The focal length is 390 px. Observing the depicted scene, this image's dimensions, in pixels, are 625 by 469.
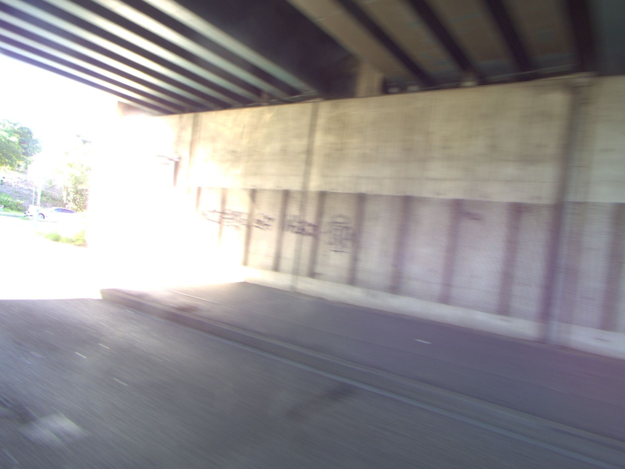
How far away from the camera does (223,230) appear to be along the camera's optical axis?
35.6 ft

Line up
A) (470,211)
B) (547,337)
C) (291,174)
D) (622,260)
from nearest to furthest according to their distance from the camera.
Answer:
(622,260) → (547,337) → (470,211) → (291,174)

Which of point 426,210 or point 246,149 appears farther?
point 246,149

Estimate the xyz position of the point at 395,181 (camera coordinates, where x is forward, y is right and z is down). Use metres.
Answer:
(8.28, 1.77, -1.08)

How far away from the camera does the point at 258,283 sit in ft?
33.0

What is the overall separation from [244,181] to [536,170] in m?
6.95

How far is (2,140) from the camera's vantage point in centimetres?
5251

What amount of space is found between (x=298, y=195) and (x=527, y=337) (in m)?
5.75

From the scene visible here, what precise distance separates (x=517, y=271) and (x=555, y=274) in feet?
1.92

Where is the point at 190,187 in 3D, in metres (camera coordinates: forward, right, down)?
(11.78, -3.67, -1.37)

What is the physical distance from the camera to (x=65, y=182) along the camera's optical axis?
4540 cm

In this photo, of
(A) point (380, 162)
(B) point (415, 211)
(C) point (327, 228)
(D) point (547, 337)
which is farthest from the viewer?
(C) point (327, 228)

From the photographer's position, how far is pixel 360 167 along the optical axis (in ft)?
28.7

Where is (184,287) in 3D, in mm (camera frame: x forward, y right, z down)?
(8579, -2847, 1131)

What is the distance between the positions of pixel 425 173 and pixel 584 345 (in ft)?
13.4

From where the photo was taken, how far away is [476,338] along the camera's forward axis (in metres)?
6.55

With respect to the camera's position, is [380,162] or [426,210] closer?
[426,210]

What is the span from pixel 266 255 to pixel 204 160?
361 centimetres

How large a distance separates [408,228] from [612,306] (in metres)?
3.65

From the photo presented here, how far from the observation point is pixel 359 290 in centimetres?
851

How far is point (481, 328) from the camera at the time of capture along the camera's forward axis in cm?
713

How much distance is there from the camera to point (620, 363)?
5858 millimetres

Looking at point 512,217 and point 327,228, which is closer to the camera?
point 512,217
